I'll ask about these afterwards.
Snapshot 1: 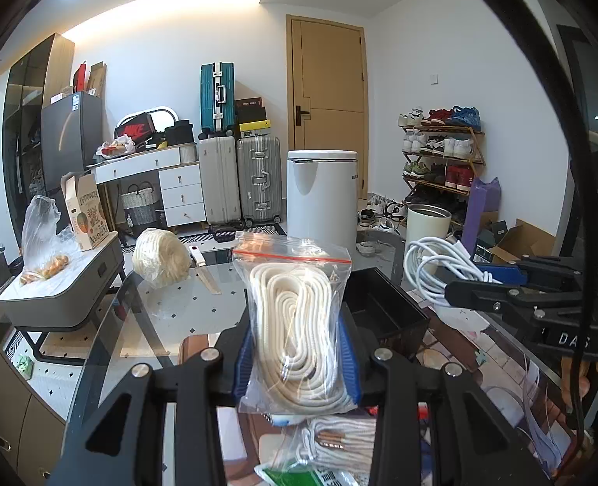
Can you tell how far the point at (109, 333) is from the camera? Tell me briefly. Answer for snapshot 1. Estimated at 27.1 centimetres.
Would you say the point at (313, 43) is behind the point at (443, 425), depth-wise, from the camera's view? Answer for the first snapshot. yes
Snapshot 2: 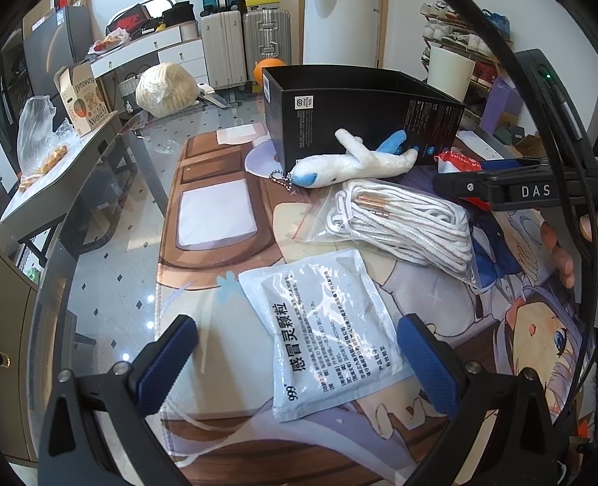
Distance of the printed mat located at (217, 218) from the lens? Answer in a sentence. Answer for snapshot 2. The camera is 16.3 centimetres from the printed mat located at (217, 218).
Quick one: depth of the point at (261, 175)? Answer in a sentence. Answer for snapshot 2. I'd say 19.4 centimetres.
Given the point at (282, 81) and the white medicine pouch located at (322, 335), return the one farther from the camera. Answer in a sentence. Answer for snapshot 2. It would be the point at (282, 81).
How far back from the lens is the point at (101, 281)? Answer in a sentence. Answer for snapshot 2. Its depth is about 13.5 centimetres.
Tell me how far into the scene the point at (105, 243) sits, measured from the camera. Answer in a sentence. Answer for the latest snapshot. The point at (105, 243) sits about 15.7 centimetres away.
